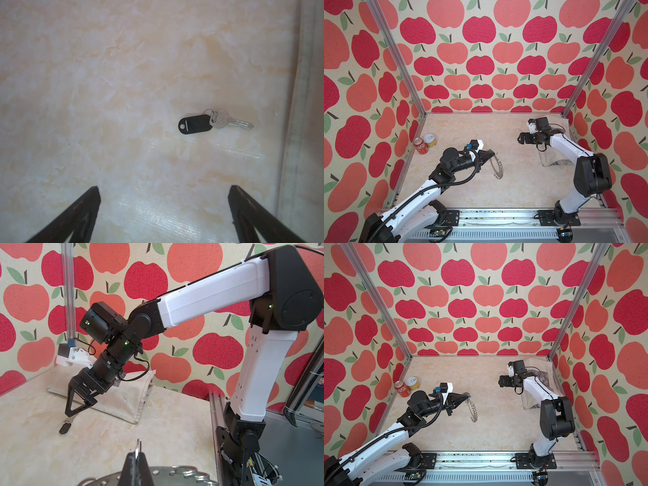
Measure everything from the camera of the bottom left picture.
Tell me how much more distant the surface at (223, 406) is than the surface at (47, 449). [inches] Just the number.
13.3
Tell me the distance from the camera to the surface at (250, 284). [inches] Just the number.
11.9
Is the surface at (320, 367) more in the foreground than the surface at (213, 476)? Write 1 for yes and 0 for no.
0
distance from camera to the surface at (135, 274) in inches? Just the number.
26.2
